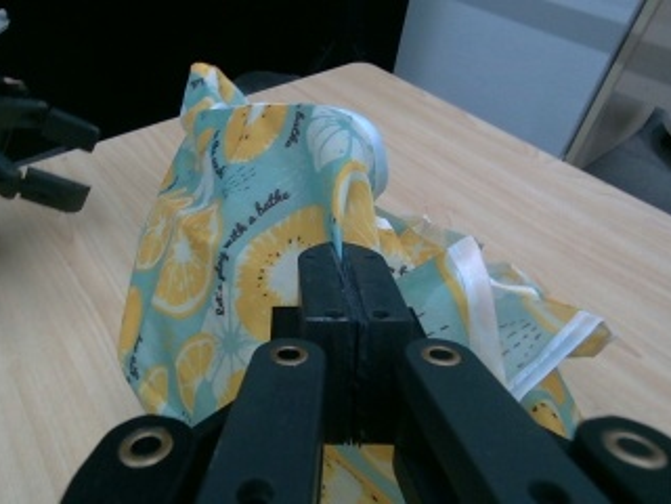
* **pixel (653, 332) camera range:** 35.6 centimeters.
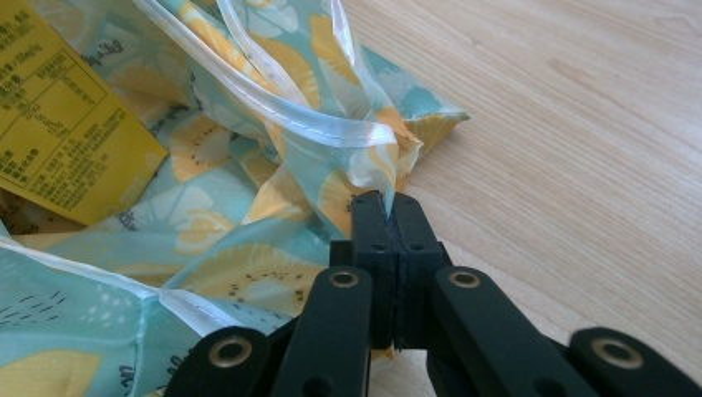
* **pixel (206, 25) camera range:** 9.8 centimeters.
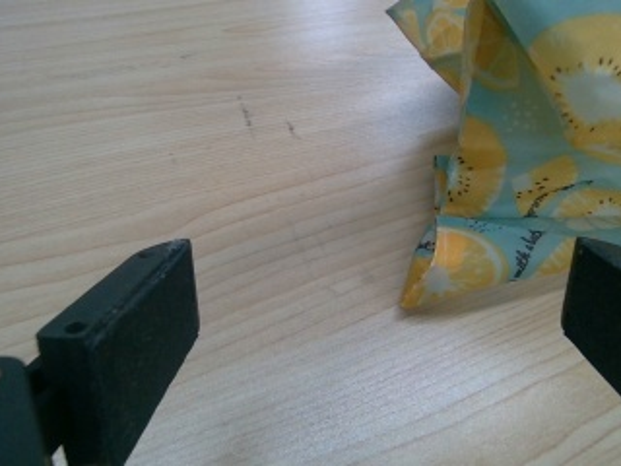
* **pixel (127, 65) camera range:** 26.9 centimeters.
